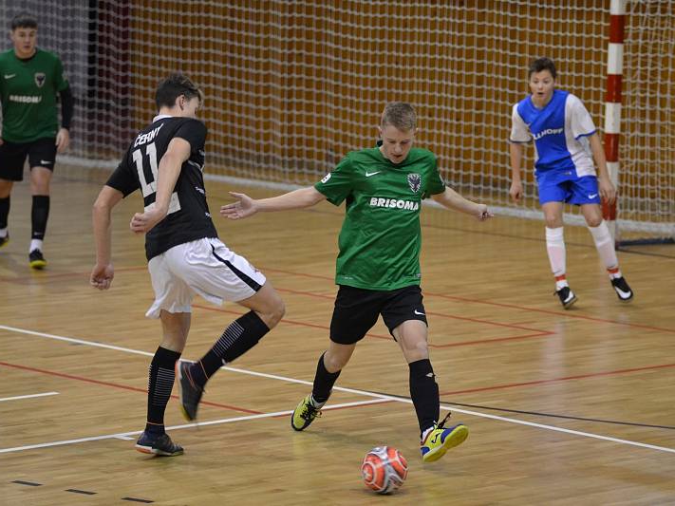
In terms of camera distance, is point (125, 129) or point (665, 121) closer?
point (665, 121)

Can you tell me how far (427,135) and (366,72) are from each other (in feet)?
5.45

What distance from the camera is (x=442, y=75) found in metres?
32.8

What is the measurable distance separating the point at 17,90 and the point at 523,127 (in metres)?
4.48

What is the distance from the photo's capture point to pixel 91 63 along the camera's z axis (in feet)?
127

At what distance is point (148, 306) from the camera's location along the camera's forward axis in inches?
753

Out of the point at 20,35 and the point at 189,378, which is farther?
the point at 20,35

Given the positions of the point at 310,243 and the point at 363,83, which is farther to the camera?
the point at 363,83

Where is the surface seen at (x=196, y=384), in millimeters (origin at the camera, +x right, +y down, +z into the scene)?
(-611, 570, 12335)

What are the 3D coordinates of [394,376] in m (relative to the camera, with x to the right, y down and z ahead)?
(0.31, 0.66, 15.28)

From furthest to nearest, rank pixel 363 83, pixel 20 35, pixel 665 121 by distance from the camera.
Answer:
pixel 363 83, pixel 665 121, pixel 20 35

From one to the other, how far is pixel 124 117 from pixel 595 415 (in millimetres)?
25186

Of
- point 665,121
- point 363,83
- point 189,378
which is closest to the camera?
point 189,378

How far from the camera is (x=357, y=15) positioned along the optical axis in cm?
3455

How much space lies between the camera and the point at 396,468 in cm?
1101

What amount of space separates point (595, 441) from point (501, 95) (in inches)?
761

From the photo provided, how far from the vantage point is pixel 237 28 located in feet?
120

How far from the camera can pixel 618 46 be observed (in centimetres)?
2403

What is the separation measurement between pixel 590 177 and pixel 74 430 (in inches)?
296

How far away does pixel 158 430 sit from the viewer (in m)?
12.0

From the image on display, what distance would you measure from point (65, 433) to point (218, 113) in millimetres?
25114

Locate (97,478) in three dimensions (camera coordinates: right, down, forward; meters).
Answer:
(-0.95, 0.90, 11.33)

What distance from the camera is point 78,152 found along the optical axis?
123ft
